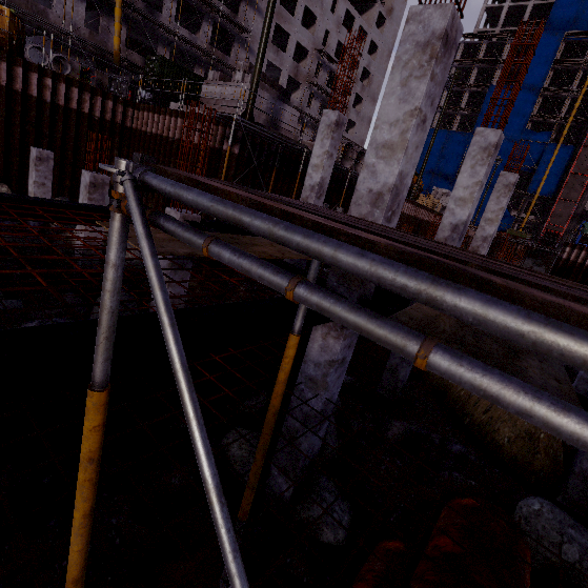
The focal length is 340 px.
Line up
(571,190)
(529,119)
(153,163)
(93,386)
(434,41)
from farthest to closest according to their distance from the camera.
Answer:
(529,119) > (571,190) > (434,41) > (93,386) > (153,163)

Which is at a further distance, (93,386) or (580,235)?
(580,235)

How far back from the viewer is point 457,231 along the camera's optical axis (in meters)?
8.86

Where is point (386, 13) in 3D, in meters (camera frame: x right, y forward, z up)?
(15.03, 52.90, 45.34)

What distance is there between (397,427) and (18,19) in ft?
71.9

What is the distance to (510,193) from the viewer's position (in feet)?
40.2

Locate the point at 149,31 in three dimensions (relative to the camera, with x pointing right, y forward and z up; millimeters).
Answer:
(-12868, 30587, 23671)

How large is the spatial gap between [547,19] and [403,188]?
84.2 metres

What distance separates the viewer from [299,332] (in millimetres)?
2786

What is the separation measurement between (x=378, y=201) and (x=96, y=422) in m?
4.46

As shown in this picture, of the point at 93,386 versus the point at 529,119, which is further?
the point at 529,119

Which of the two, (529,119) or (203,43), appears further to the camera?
(529,119)

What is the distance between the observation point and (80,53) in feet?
91.1

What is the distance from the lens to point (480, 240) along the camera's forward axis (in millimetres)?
12885

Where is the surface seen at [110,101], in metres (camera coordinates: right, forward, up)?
(-8.97, 16.91, 9.50)

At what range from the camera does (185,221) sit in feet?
27.2

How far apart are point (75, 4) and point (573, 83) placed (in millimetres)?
66511

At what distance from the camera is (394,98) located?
4703 mm

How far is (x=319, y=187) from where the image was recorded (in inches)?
458

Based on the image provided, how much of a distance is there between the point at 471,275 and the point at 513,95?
1017 cm

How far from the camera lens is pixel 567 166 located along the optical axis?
1986 inches

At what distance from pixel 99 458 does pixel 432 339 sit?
1.83 m

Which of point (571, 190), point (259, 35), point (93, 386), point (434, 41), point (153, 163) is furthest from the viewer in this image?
point (571, 190)
